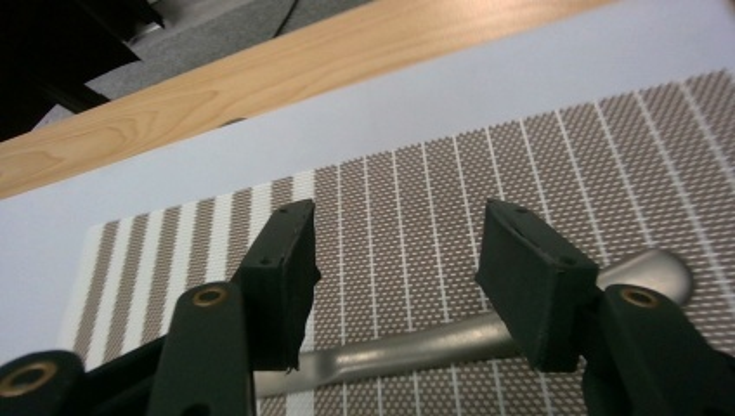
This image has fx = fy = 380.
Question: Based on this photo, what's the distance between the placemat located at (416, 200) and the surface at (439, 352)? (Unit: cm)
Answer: approximately 6 cm

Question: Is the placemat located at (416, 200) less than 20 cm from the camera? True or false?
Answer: true

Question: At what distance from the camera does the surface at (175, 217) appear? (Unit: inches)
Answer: approximately 8 in

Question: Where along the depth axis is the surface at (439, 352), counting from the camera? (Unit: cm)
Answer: approximately 12 cm

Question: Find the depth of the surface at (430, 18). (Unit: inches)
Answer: approximately 8 in

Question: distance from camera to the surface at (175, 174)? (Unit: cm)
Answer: approximately 21 cm

